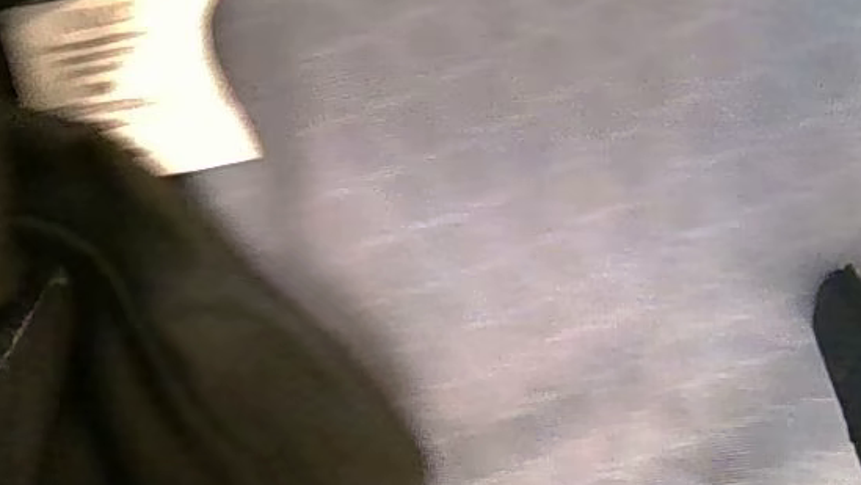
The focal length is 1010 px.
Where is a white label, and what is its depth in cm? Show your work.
Pixel: (135, 54)
Edge pixels: (19, 93), (215, 53)
Size in the image = sqrt((215 - 19)^2 + (93 - 53)^2) = 200 px
Actual size: about 2.4 cm
Depth = focal length * actual size / size in the image = 1010 * 2.4 / 200 = 12.1 cm
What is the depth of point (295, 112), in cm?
12.5
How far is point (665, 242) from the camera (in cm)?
13.0
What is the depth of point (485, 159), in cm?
12.6
